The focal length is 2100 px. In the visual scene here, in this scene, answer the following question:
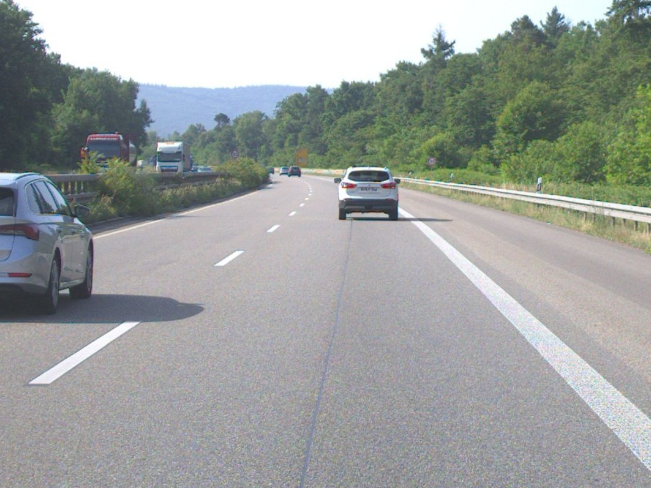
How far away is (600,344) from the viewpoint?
18.8 m

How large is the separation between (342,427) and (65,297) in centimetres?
879

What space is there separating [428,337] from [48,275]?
3727mm

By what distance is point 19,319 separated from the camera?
63.0 ft

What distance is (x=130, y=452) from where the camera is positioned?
37.9ft

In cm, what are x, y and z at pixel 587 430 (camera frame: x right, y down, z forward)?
(156, 110, 1248)

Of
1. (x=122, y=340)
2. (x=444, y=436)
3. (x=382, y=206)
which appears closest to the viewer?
(x=444, y=436)

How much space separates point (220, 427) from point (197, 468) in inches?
74.7

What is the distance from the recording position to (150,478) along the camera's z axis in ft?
34.1

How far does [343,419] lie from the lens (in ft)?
42.7

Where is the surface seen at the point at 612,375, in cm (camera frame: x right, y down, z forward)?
(218, 99, 1586)

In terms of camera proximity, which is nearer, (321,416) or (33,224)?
(321,416)

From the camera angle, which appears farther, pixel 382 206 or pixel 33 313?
pixel 382 206

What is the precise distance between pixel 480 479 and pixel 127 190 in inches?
2052

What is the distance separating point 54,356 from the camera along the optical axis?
1728cm

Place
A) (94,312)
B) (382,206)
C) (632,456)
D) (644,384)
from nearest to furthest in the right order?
(632,456) < (644,384) < (94,312) < (382,206)

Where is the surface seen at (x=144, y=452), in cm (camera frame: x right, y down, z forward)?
(-98, 112, 1144)

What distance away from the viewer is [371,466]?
10.9 meters

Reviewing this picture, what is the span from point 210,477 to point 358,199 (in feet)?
166

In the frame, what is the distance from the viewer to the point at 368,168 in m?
61.4

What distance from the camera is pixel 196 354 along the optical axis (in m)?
17.3

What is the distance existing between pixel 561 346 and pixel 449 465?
24.9ft

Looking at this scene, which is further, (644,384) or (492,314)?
(492,314)
